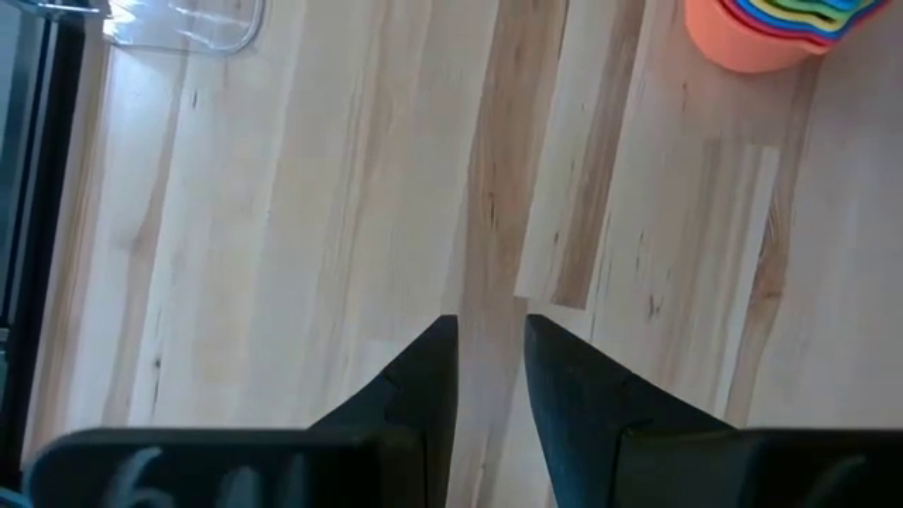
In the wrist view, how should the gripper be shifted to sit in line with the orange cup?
The move is 5.4 in to the right and 3.0 in up.
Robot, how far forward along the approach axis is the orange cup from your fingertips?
Around 6.1 in forward.
